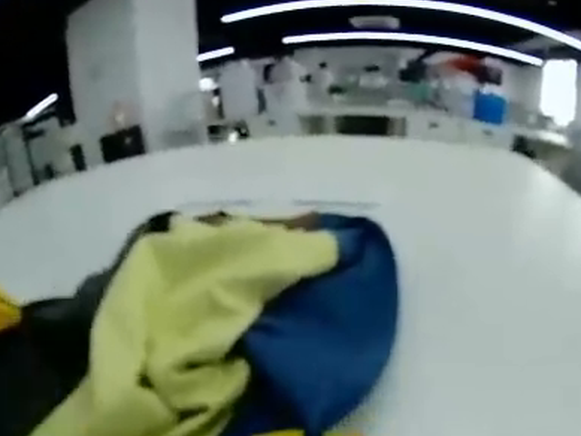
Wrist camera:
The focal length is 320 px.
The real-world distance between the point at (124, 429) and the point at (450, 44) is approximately 720.7 cm.
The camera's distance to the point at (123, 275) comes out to 17.4 cm.
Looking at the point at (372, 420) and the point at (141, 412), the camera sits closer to the point at (141, 412).
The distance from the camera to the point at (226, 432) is 11.8 cm.
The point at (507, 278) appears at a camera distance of 23.0 cm.
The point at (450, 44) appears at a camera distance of 522.0 cm.
